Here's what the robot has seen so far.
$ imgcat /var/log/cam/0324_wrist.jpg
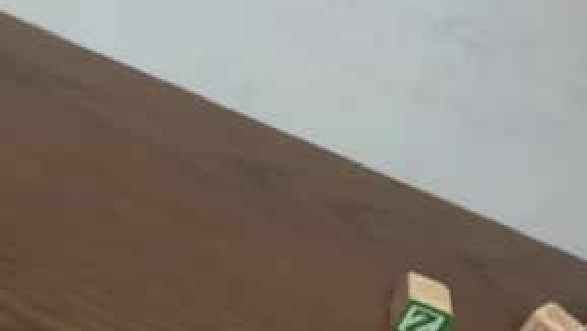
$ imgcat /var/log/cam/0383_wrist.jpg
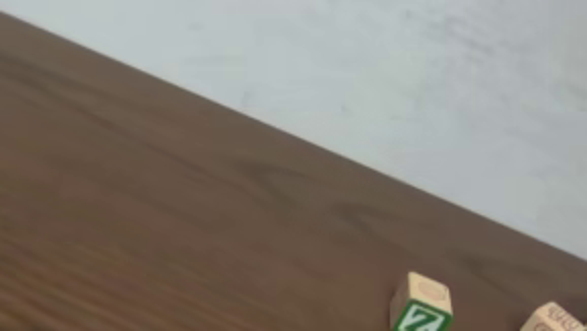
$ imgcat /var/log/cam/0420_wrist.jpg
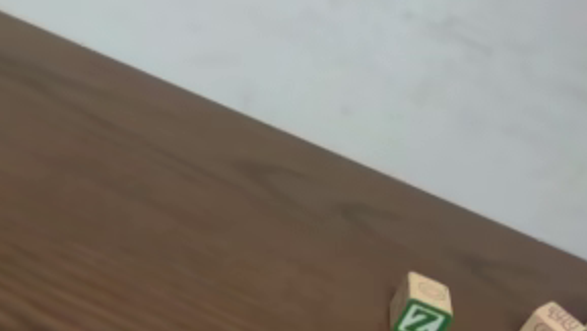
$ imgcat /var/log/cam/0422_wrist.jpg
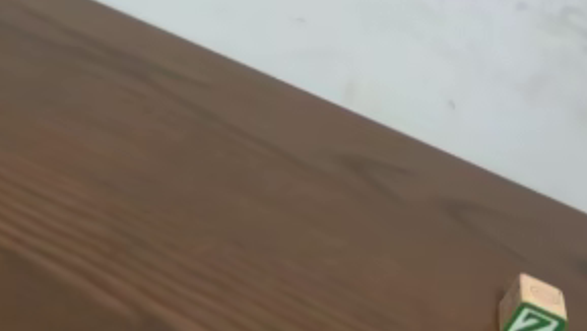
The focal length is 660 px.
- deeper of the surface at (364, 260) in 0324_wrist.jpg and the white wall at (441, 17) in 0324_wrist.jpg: white wall at (441, 17) in 0324_wrist.jpg
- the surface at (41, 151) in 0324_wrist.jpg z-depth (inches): 17.4
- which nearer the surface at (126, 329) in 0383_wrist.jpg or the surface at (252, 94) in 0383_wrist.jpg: surface at (126, 329) in 0383_wrist.jpg
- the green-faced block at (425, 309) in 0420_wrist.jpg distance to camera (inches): 16.1
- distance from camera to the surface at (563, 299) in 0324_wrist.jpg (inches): 21.7
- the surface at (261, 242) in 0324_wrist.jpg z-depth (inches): 17.7
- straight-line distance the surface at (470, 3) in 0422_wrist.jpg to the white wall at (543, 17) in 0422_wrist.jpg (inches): 2.3
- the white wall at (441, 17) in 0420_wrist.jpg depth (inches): 22.3
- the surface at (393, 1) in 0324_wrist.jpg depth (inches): 22.3
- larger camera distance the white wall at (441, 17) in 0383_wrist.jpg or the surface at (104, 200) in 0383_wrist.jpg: white wall at (441, 17) in 0383_wrist.jpg
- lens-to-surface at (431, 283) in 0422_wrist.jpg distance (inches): 16.7
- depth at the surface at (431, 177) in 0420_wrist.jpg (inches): 24.6
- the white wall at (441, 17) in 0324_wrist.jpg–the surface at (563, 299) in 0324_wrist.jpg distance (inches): 10.2
